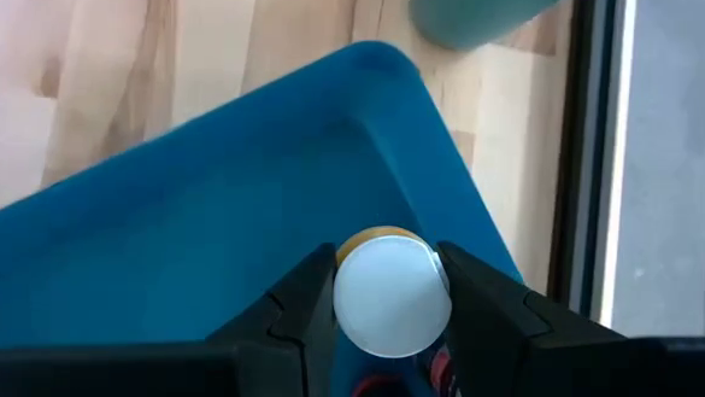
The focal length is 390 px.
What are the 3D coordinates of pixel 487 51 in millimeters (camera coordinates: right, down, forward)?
(78, -85, 225)

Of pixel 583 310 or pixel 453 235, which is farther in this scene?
pixel 583 310

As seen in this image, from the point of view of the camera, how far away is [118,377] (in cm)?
3.4

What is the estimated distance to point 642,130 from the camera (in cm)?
116.0

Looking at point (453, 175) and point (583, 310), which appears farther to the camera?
point (583, 310)

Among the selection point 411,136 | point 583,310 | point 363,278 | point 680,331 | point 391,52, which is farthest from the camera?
point 680,331

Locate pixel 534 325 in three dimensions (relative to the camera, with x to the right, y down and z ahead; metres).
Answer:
(0.030, 0.020, 0.063)

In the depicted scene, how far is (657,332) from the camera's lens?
3.735 feet

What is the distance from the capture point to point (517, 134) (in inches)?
8.84

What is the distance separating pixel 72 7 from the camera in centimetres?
19.9

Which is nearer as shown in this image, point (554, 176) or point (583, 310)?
point (583, 310)

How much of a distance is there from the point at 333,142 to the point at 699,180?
1.445 metres

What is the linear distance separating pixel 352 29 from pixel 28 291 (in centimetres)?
21.1

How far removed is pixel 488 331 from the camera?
0.074m

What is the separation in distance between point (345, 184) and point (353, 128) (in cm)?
3.1

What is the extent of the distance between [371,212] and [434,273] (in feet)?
0.411

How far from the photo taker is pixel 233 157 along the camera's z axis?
7.88 inches

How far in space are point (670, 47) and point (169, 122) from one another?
4.987 ft

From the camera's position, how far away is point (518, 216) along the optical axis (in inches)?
8.74

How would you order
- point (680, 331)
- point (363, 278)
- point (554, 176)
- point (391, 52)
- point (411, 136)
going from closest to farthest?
point (363, 278) < point (391, 52) < point (411, 136) < point (554, 176) < point (680, 331)

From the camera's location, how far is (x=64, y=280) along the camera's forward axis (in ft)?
0.632

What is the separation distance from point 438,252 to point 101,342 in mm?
181

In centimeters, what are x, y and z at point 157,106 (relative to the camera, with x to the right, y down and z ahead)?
(-10.0, -4.7, 20.1)
